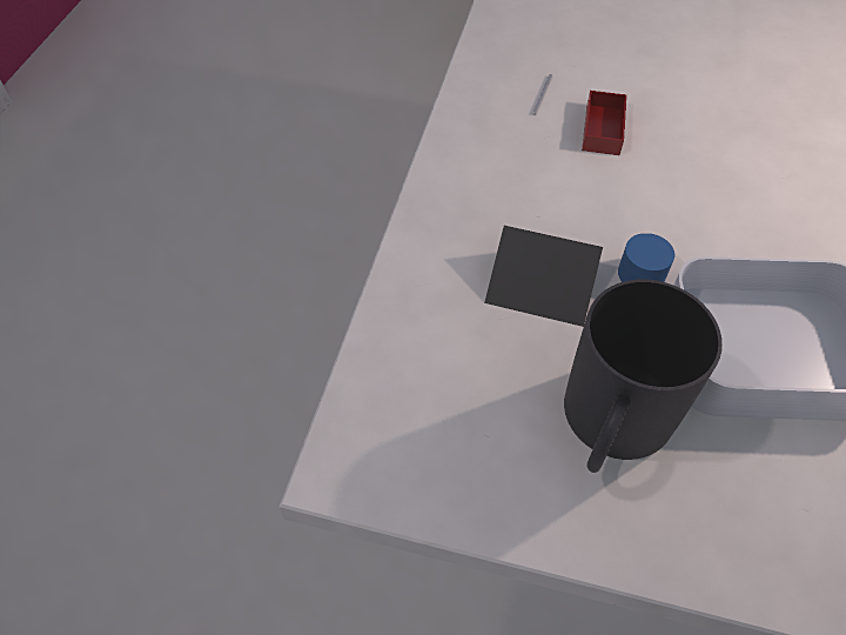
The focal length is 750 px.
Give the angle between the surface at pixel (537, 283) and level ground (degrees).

31 deg.

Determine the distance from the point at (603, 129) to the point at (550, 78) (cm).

9.6 centimetres.

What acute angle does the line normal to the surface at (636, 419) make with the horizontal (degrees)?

0 deg.

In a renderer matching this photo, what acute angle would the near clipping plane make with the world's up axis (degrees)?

55 deg.

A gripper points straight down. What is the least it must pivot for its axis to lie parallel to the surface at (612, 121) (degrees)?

90 deg.

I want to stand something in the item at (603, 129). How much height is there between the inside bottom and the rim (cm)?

1.8 centimetres.

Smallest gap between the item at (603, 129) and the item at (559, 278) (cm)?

15.6 centimetres.

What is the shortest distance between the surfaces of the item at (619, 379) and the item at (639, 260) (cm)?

7.7 centimetres.

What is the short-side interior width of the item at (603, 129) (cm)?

3.5 centimetres.

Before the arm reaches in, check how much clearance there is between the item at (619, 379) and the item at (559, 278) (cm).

3.7 centimetres.

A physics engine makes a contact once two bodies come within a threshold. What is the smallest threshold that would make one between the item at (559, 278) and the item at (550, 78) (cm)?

19.6 centimetres.

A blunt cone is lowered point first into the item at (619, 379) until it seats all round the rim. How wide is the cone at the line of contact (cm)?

8.6 centimetres.

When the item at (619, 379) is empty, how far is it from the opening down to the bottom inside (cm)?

10.7 centimetres.

